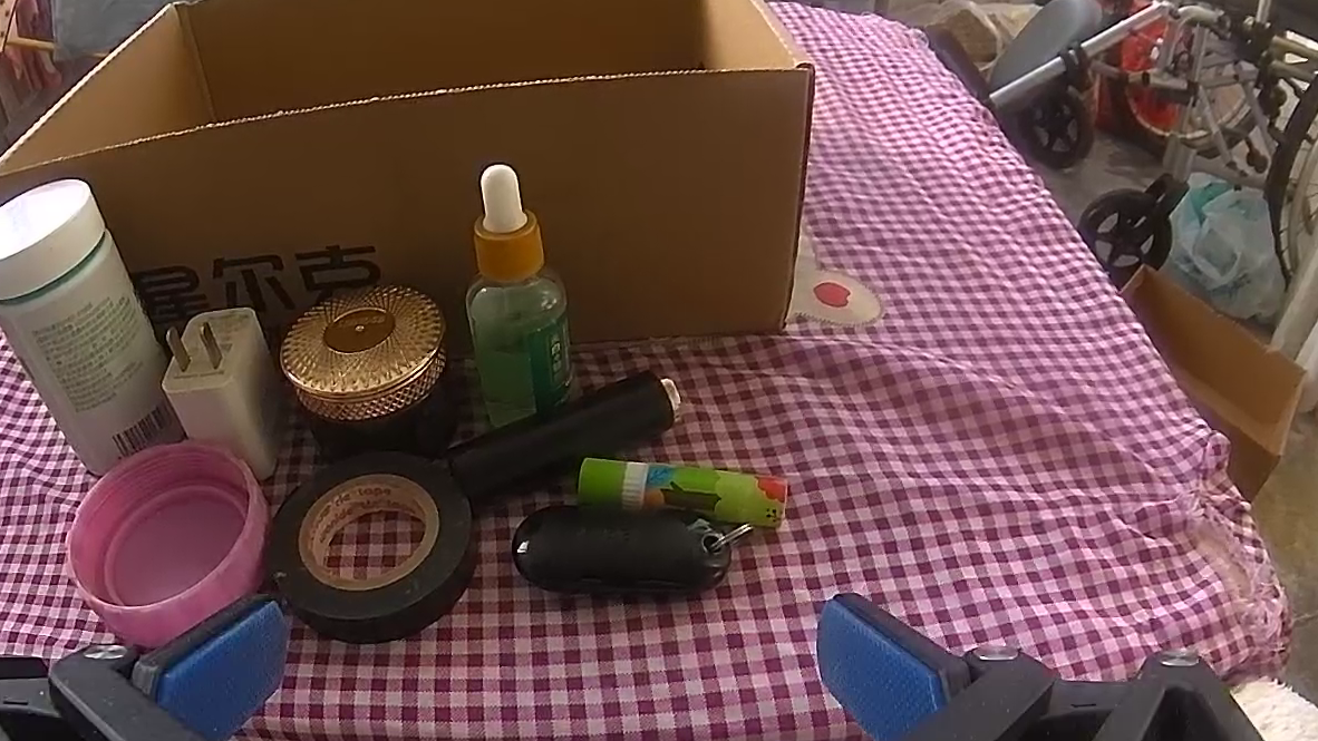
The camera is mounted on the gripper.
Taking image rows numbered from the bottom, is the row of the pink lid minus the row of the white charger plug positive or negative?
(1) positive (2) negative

2

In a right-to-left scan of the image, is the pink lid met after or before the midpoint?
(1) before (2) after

2

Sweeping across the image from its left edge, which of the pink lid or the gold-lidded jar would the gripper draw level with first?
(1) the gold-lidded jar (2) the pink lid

2

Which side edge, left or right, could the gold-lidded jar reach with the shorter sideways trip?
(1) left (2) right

1

